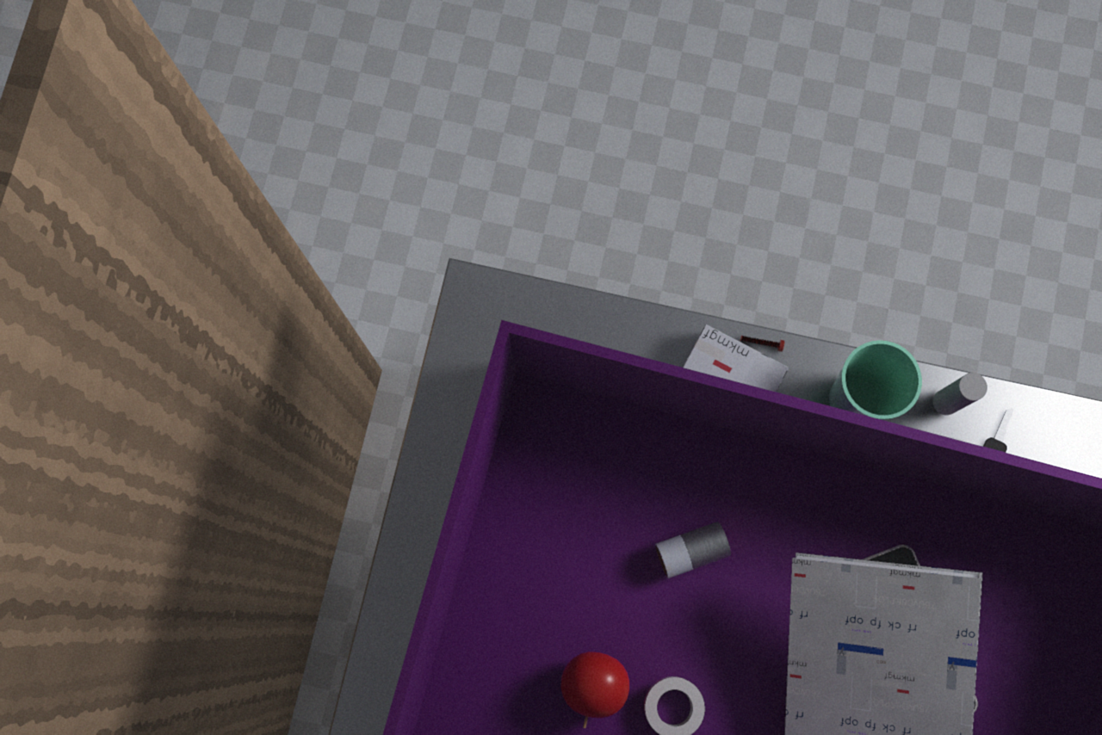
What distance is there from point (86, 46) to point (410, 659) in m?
0.51

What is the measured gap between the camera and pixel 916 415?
1199 mm

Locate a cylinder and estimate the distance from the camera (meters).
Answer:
(960, 393), 1.124 meters

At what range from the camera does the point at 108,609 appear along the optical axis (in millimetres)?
1035

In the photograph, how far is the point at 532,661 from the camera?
1153 millimetres

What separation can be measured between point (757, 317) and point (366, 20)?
82.4cm

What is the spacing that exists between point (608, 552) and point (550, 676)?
0.404 ft

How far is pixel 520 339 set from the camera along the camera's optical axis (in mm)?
1056

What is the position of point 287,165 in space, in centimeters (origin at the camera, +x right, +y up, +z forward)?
(-43.5, 33.3, 209.7)

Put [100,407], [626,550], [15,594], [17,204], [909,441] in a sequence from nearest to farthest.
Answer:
[17,204] → [15,594] → [100,407] → [909,441] → [626,550]

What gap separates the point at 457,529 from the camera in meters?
1.05

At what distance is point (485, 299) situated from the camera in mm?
1223

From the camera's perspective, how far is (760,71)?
83.76 inches

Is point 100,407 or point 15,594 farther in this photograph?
point 100,407

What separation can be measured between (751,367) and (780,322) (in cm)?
89.4

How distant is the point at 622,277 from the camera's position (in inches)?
81.00

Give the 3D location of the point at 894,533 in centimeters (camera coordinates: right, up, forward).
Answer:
(31.6, -15.3, 117.4)
